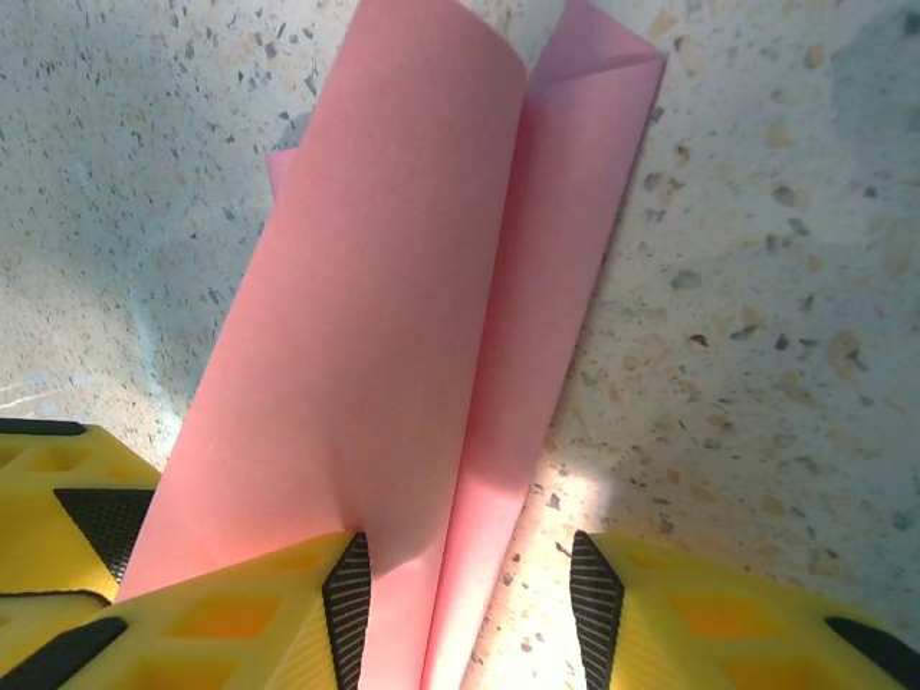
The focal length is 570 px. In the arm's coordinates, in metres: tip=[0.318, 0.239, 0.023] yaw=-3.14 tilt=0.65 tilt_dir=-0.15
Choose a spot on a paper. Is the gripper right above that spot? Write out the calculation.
Paper: pixel (327, 417)
Spot straight below the gripper: (512, 519)
Error right in the image ≈ -0.014 m
Error up in the image ≈ 0.029 m
Image right, in the arm's axes = (cos(yaw), sin(yaw)) = (cos(-3.14), sin(-3.14)) = (-1.000, -0.002)
Image up, in the arm's axes = (-sin(yaw), cos(yaw)) = (0.002, -1.000)
Move = error right * image right + error up * image up = -0.014 * (-1.000, -0.002) + 0.029 * (0.002, -1.000) = (0.014, -0.029) m
New position = tip + move = (0.318, 0.239) + (0.014, -0.029) = (0.332, 0.210) m
Distance to move = sqrt(0.014^2 + (-0.029)^2) = 0.032 m
Lined up (within 0.02 m)? 0.032 >= 0.02, so no
